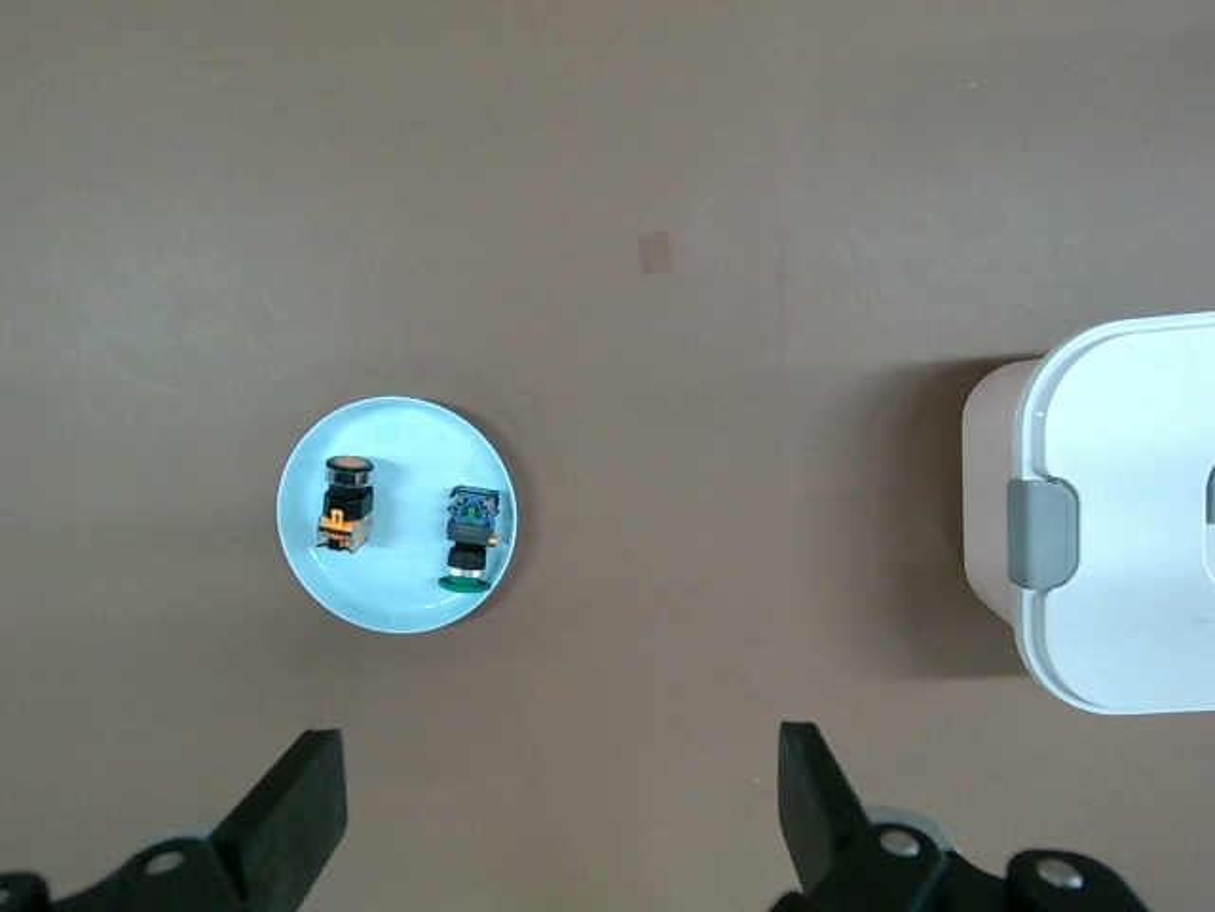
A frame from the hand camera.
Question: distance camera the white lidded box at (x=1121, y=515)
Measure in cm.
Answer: 42.2 cm

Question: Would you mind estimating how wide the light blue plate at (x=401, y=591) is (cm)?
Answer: 18.8 cm

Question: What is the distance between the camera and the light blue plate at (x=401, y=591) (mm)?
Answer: 589 mm

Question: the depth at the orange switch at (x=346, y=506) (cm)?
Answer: 54.6 cm

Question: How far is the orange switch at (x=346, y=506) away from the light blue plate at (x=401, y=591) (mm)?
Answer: 88 mm

